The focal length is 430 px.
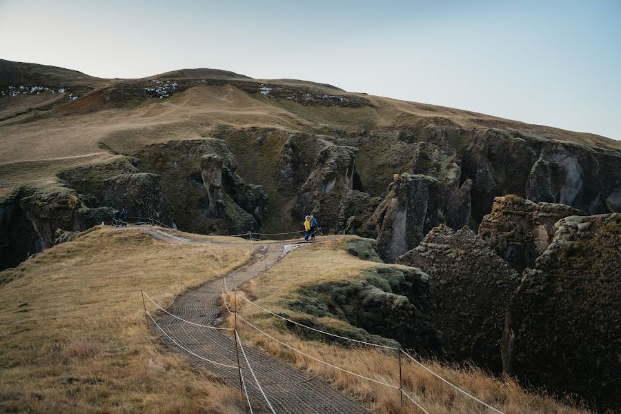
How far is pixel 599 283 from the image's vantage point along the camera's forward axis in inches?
563

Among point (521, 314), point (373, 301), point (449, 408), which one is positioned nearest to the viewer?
point (449, 408)

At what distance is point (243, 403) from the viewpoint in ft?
28.8

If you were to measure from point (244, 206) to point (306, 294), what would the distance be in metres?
49.8

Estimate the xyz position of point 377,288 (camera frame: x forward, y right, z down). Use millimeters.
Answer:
(19172, 2996, 3641)

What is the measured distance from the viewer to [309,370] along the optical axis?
1081cm

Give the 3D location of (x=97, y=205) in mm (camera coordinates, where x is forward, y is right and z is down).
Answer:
(49750, -24597, -199)

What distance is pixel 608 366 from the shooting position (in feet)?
43.0

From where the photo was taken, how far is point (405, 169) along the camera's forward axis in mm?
76188

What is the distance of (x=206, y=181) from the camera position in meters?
63.8

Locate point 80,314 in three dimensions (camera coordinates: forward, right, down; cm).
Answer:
(1688, -902, 421)

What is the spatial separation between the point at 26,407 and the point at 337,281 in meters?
13.2

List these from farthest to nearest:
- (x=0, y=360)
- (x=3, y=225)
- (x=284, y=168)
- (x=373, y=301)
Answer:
(x=284, y=168), (x=3, y=225), (x=373, y=301), (x=0, y=360)

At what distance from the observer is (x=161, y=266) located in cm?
2689

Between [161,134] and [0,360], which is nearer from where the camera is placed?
[0,360]

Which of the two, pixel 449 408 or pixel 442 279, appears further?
pixel 442 279

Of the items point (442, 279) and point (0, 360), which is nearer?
point (0, 360)

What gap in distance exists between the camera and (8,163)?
59.1 metres

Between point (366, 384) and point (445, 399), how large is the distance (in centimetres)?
169

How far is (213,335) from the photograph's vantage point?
45.3 feet

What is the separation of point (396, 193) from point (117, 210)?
110ft

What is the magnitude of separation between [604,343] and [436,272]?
29.4 ft

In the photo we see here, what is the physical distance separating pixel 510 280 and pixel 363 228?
40.0 m
